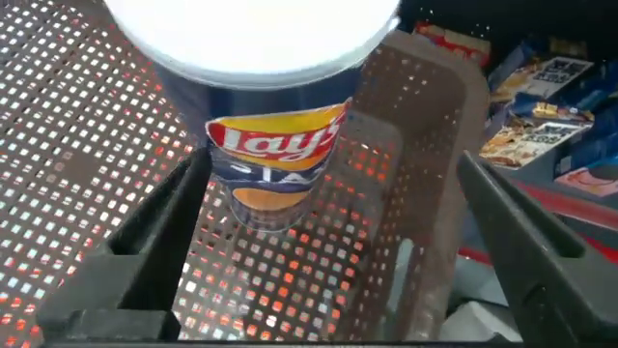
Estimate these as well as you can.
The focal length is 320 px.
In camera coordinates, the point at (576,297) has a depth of 7.0 cm.
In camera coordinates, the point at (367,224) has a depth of 27.6 cm.
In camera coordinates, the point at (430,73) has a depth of 25.6 cm.
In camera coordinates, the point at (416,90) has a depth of 26.9 cm.
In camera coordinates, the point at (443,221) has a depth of 20.1 cm.
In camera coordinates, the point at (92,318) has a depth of 6.4 cm.
